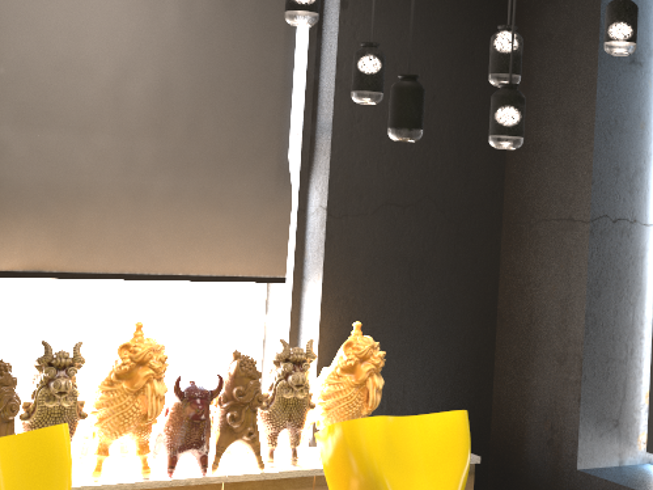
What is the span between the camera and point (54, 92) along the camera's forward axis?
5241 mm

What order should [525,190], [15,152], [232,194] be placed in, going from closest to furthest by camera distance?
[15,152] < [232,194] < [525,190]

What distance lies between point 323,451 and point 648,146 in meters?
2.38

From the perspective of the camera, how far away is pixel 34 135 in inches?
205

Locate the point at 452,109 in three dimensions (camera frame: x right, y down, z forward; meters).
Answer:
(0.67, -0.72, 6.09)

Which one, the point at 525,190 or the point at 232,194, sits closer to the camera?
the point at 232,194

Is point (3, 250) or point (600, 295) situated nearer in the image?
point (3, 250)

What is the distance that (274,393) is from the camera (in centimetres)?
525

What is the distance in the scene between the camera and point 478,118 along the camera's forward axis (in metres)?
6.18

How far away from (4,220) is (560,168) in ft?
9.01

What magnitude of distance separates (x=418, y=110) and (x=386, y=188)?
1.97m

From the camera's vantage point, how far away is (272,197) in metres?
5.83

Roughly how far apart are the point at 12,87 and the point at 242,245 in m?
1.37

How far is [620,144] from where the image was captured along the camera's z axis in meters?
5.79

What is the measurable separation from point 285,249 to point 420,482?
1561mm

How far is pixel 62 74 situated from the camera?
525cm

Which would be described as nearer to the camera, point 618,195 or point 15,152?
point 15,152

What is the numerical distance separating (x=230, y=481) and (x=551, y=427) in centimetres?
176

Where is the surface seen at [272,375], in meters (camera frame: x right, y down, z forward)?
(-0.24, 0.58, 5.28)

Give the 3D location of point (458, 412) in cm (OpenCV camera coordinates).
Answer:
(55, 69, 492)

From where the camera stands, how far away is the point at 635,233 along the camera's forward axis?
5.87 m

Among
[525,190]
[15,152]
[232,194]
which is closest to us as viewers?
[15,152]

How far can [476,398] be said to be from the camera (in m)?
6.29
